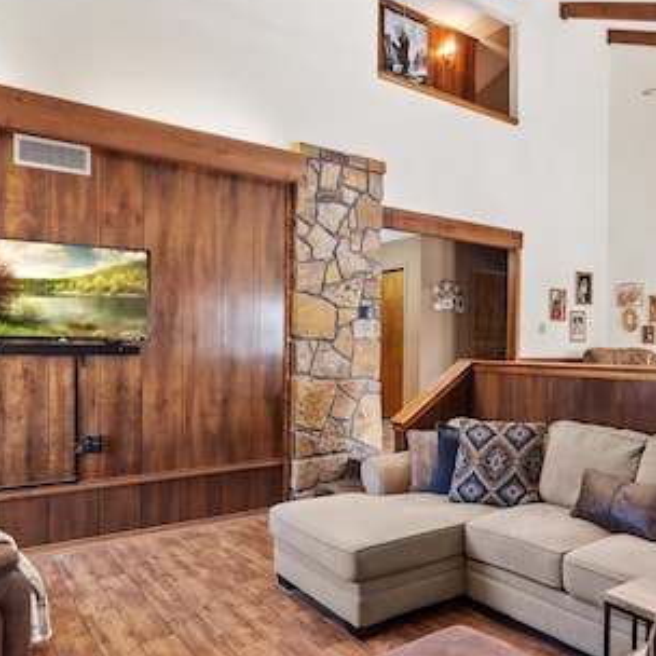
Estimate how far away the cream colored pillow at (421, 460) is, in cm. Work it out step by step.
Opposite edges: (421, 429), (421, 492)
Real size ≈ 36.7 cm
Size in pixels = 492 − 429 = 63 px
Focal length ≈ 610 px
Distance = focal length × real size ÷ size in pixels = 610 × 36.7 ÷ 63 = 355.3 cm
